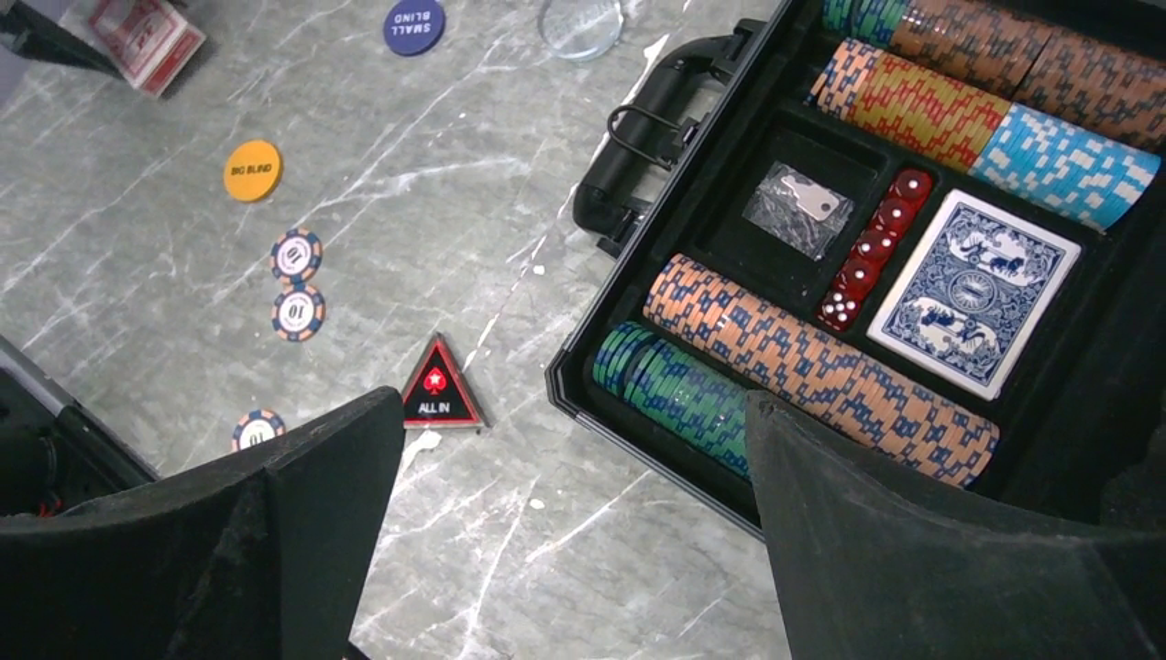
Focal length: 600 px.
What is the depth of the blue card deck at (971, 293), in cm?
30.9
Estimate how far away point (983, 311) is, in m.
0.294
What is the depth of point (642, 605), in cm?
32.9
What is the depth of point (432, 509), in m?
0.365
